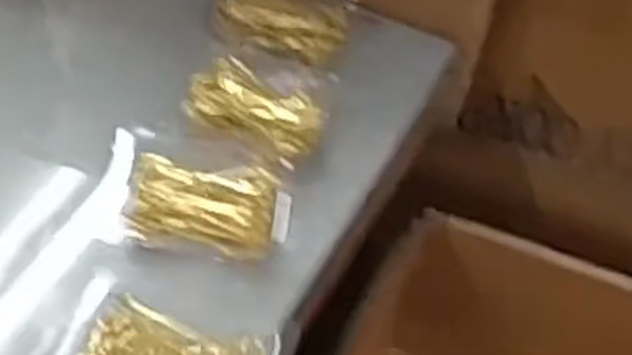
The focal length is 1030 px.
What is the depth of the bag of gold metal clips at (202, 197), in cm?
50.0
